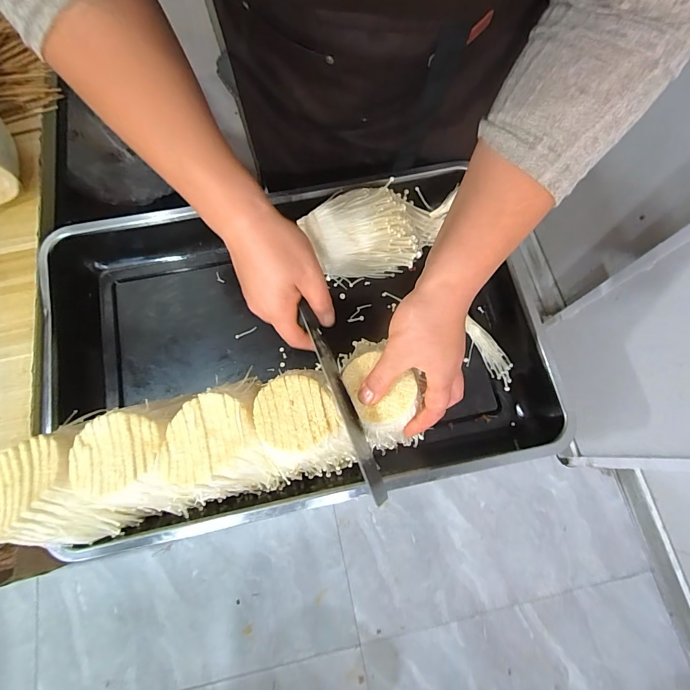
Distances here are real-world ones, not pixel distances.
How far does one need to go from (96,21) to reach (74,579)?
4.109 feet

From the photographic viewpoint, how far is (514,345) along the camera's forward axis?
486 millimetres

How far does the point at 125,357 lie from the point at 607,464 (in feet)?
3.405

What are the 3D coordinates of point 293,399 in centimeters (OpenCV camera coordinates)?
(-4.9, 5.2, 35.0)

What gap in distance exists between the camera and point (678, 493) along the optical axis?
0.885m

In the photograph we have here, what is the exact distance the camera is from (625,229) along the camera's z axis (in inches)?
33.92

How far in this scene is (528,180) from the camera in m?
0.265

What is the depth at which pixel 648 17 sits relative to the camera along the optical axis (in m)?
0.218

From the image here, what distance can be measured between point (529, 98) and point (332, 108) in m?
0.246

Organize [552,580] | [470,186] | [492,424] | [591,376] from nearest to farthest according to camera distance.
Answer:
[470,186], [492,424], [591,376], [552,580]

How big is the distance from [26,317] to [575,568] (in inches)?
50.89

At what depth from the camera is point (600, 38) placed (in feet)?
0.759

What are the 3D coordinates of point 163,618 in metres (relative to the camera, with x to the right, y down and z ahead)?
(-0.471, 0.709, 0.948)

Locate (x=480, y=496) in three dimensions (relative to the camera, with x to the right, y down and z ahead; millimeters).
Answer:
(380, 426, 1027)

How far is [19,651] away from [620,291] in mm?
1638

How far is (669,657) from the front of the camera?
925 mm

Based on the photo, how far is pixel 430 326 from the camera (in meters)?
0.306

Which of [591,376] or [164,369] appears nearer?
[164,369]

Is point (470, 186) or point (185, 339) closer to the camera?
point (470, 186)

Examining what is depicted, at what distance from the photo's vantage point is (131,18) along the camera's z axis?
257 millimetres

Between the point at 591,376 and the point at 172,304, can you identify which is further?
the point at 591,376

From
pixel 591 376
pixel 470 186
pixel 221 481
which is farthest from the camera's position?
pixel 591 376

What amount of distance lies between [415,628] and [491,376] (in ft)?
2.696
